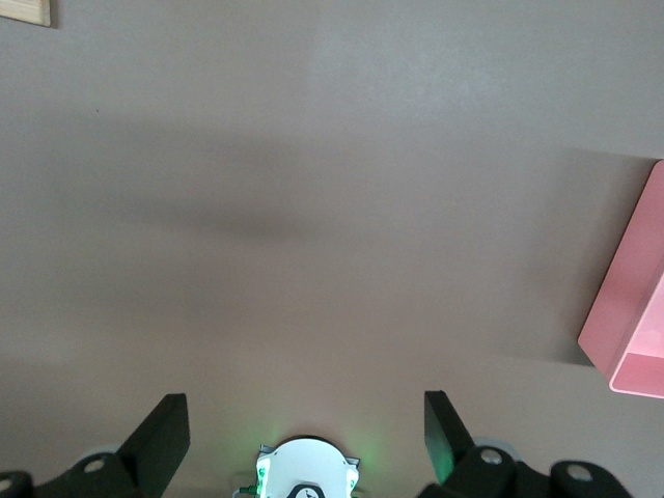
From the camera, how far is the spot at <214, 385>? Tell me briefly.

That's 0.684 meters.

Need to know if the spot at <314, 283> is further from the camera than the spot at <629, 453>. True or false?

False

Tell me the distance from the viewpoint to the spot at <241, 433>. Tell me briefly.

Estimated at 0.721 meters.

Judging from the image, how far is the spot at <214, 385> from the spot at <314, 283>? Tell me briefly.

0.261 meters or so.

Judge whether the spot at <217, 20> lies more than 0.73 meters away from the camera. True or false?

False

Let me know the depth of the spot at <165, 334>. Tell me briefly.

I'd say 0.651 meters.

